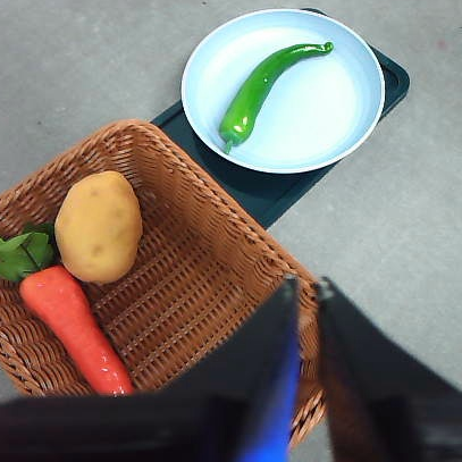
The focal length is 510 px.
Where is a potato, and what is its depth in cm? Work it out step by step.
Pixel: (99, 226)
Opposite edges: (87, 176), (110, 281)
Size in pixels = sqrt((110 - 87)^2 + (281 - 176)^2) = 107 px
Actual size ≈ 8.7 cm
Depth = focal length * actual size / size in pixels = 510 * 8.7 / 107 = 41.5 cm
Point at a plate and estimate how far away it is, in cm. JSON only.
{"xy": [328, 115], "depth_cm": 52.5}
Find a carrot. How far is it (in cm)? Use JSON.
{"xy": [73, 320], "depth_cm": 38.4}
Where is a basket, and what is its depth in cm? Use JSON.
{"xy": [209, 280], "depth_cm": 43.4}
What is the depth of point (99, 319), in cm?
41.4
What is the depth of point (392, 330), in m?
0.431
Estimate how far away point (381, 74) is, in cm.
53.1
